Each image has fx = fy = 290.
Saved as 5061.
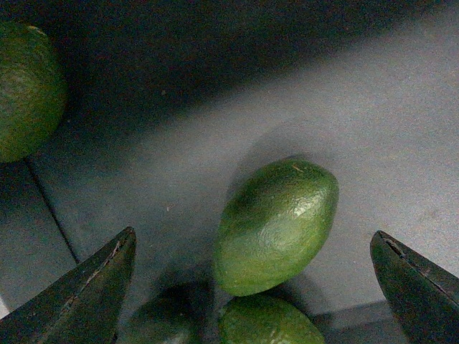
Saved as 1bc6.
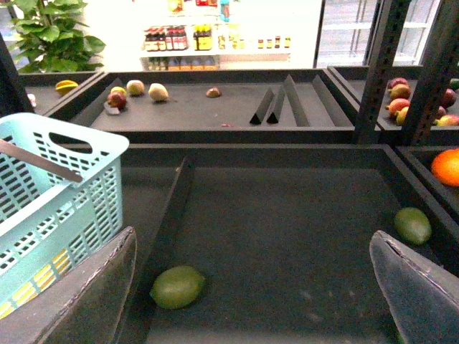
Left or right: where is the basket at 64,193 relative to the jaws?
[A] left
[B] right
[A] left

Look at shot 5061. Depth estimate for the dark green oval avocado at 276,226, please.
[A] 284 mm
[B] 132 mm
[B] 132 mm

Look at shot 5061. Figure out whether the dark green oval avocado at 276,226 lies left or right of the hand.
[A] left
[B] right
[B] right

